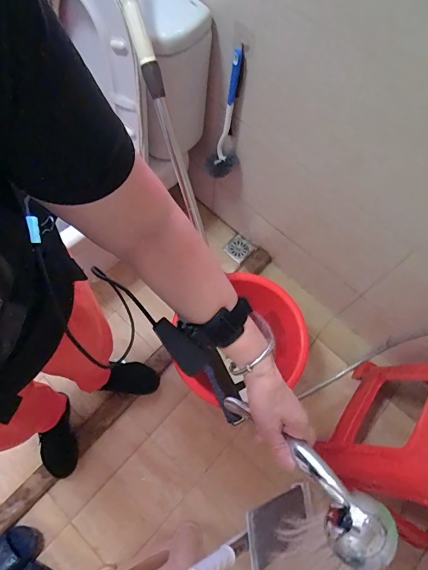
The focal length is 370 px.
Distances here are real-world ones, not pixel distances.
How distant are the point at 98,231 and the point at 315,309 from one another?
106.9 cm

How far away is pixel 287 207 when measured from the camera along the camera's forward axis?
3.369 feet

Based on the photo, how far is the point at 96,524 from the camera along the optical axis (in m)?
1.03

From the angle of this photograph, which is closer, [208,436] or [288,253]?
[208,436]

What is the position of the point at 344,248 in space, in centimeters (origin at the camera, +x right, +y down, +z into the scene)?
(34.8, -9.7, 98.4)

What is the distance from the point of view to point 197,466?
1050 mm

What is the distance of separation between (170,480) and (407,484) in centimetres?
61.0

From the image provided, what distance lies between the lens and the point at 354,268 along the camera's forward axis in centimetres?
101.0

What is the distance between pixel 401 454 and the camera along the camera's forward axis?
2.671 ft

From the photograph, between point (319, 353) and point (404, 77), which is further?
point (319, 353)

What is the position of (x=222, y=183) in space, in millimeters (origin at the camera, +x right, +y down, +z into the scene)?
(28, -335, 1217)

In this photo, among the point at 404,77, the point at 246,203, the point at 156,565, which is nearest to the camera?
the point at 404,77

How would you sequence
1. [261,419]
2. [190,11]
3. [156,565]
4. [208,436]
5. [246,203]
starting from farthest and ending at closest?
[246,203]
[208,436]
[156,565]
[190,11]
[261,419]

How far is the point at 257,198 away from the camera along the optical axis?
111.7 centimetres

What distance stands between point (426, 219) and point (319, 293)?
1.794ft

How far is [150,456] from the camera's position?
107.5 cm

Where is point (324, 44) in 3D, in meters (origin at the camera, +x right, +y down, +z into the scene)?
(0.187, -0.408, 0.623)

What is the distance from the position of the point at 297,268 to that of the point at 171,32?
2.488ft

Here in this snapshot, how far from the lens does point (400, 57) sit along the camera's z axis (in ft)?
1.73

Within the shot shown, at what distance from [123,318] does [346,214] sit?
0.78m

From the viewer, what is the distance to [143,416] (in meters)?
1.11

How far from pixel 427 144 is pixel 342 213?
282 mm

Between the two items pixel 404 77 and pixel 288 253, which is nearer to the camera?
pixel 404 77
